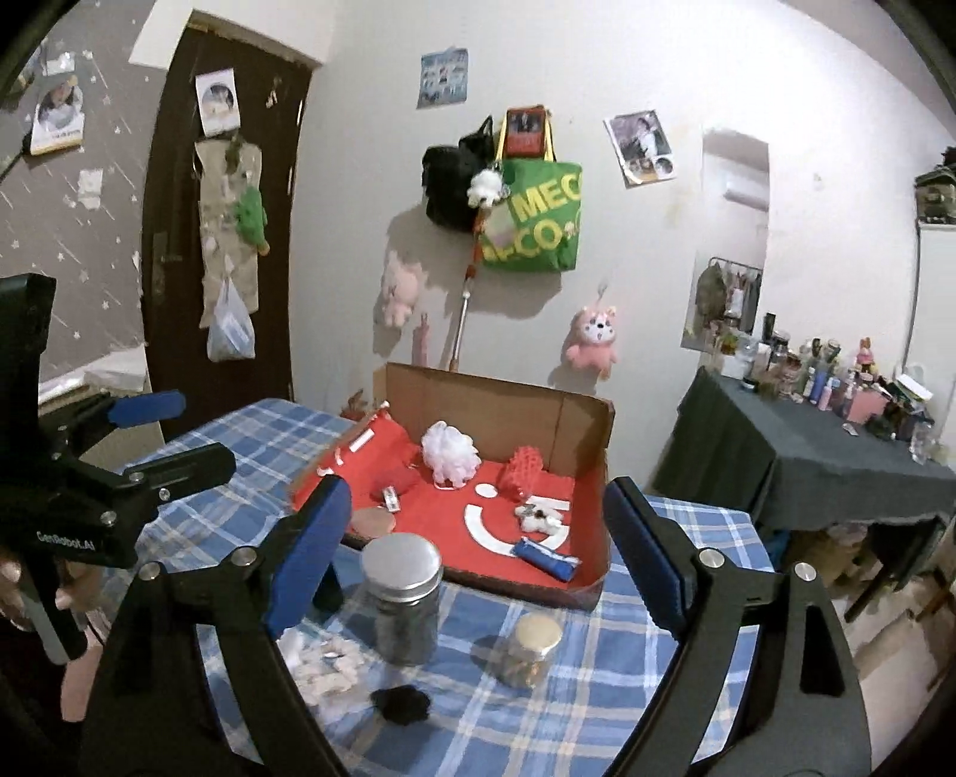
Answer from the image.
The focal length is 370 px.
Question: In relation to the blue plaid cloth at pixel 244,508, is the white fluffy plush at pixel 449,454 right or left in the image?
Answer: Right

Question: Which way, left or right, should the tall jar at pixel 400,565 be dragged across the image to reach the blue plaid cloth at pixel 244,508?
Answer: Left

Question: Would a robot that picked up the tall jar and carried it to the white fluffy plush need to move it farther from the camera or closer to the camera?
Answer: Farther

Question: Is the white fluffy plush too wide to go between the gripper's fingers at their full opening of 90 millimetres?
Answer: No

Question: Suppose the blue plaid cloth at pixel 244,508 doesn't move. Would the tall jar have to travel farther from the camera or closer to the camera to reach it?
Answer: Farther

